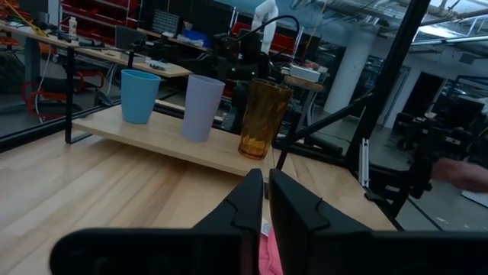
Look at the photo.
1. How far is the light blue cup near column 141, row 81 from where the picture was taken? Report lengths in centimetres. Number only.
49.9
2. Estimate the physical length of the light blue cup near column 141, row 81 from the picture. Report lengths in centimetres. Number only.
11.5
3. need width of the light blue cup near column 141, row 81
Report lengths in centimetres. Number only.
7.1
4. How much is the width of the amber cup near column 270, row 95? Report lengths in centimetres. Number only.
7.5
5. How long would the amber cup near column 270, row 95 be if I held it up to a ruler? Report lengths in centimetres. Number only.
16.0
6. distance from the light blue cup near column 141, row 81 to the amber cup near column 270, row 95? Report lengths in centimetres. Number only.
26.2
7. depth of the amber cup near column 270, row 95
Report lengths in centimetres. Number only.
48.5
